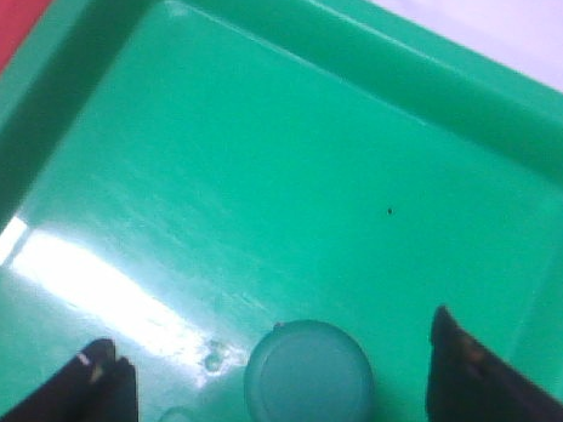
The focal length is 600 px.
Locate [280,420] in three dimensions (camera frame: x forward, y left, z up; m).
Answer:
(0.176, 0.000, -0.062)

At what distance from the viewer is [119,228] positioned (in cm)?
26.4

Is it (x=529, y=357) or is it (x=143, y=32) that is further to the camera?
(x=143, y=32)

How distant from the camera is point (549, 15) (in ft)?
1.02

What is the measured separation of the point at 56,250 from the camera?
25.8 centimetres

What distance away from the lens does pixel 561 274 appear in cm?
25.8

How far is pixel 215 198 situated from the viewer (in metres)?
0.27

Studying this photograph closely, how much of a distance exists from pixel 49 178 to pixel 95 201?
2.3 centimetres

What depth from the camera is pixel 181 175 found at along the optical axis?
0.27 meters

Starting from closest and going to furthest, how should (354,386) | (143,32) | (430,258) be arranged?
(354,386) < (430,258) < (143,32)

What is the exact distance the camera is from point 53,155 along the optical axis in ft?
0.89

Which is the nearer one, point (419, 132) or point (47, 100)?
point (47, 100)

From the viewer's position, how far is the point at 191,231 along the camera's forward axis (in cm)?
26.6

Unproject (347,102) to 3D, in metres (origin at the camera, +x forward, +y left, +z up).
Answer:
(0.288, -0.032, 0.052)

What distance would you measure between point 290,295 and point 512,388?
0.575 ft

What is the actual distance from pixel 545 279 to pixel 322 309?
98 millimetres

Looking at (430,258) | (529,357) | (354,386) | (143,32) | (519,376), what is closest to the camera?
(519,376)

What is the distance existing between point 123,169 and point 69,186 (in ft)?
0.08

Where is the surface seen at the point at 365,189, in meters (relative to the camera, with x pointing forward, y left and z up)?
(0.277, -0.039, 0.010)

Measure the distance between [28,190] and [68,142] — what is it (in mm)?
28

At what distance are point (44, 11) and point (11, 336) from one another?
0.14 meters

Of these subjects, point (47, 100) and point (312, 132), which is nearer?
point (47, 100)

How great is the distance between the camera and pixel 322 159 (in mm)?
280
